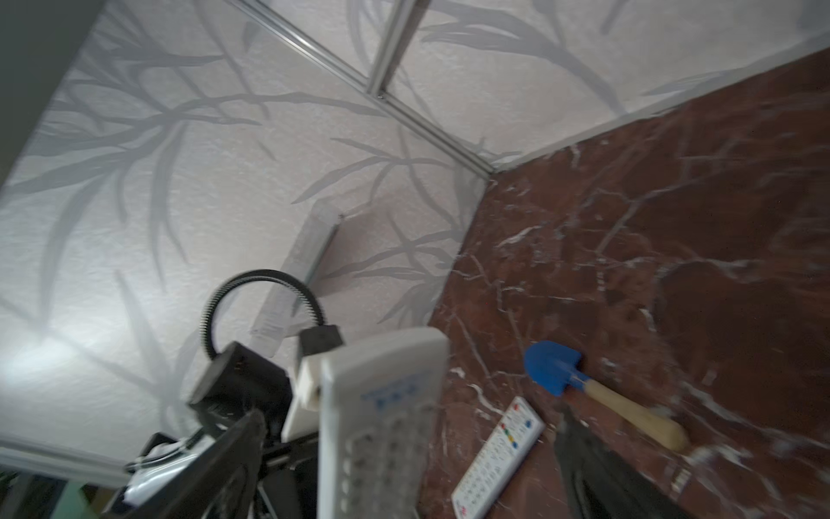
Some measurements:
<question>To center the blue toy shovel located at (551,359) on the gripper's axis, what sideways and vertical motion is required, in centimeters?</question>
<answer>The in-plane displacement from the gripper axis to the blue toy shovel located at (551,359) amounts to 20.4 cm to the right and 20.3 cm down.</answer>
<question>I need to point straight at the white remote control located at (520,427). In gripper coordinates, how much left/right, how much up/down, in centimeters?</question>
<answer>It's 15.8 cm to the right and 27.4 cm down in the gripper's frame.</answer>
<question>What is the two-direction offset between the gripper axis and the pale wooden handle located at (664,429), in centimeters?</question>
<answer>The sideways and vertical offset from the gripper's axis to the pale wooden handle located at (664,429) is 23.0 cm to the right and 15.0 cm down.</answer>
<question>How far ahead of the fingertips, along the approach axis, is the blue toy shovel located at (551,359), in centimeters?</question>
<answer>About 23.7 cm along the axis.</answer>
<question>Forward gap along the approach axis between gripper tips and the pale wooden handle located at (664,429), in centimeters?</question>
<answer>10.2 cm in the pointing direction.</answer>
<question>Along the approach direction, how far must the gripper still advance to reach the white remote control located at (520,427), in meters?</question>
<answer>Roughly 0.192 m ahead of the tips.</answer>
